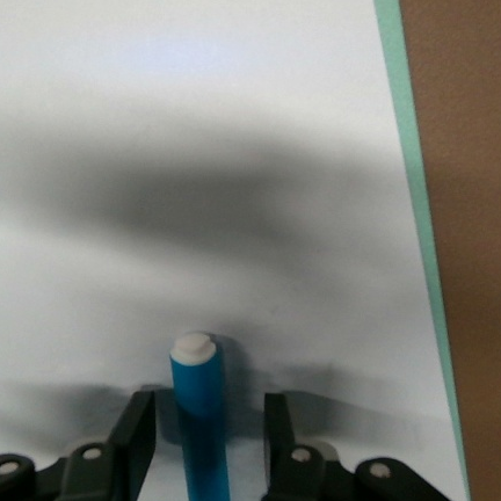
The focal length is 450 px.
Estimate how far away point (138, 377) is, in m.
0.161
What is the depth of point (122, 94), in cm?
13.7
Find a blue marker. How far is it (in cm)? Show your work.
Pixel: (196, 358)
Endpoints: (181, 435), (224, 431)
Span in pixels = √((224 − 181)² + (435 − 431)²) = 43 px
Physical span ≈ 1.5 cm
Distance from the camera = focal length × physical span / span in pixels = 450 × 1.5 / 43 = 15.7 cm
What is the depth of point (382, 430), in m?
0.167
